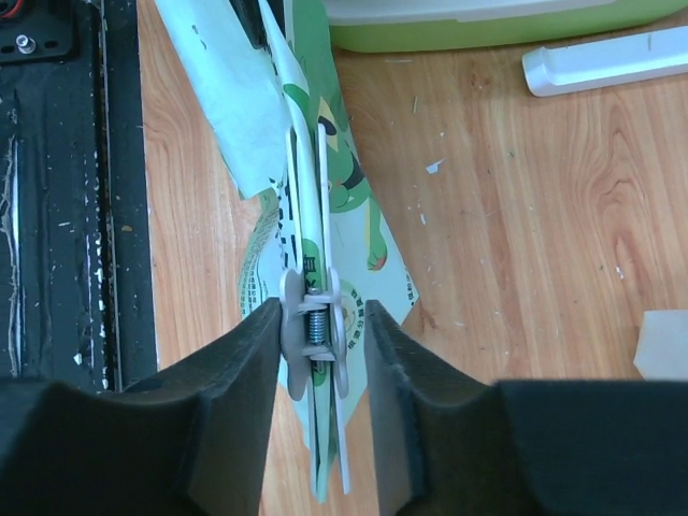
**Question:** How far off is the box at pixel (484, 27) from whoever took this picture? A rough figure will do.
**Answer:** 285 mm.

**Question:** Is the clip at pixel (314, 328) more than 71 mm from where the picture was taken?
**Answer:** Yes.

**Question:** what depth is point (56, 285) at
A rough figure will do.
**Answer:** 317 mm.

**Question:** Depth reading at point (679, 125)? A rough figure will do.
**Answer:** 325 mm.

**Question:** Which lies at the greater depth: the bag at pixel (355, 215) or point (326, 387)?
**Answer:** The bag at pixel (355, 215).

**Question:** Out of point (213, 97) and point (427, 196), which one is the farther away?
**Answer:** Point (427, 196).

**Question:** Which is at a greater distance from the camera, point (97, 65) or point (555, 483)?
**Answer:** Point (97, 65).

